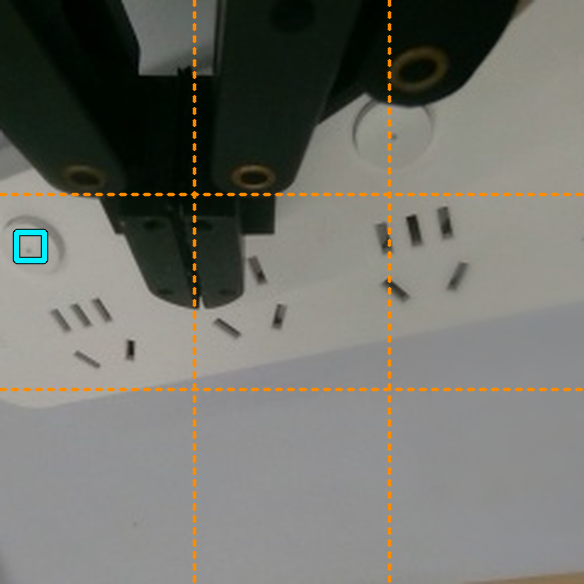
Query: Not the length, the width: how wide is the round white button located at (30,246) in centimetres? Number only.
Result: 1.5
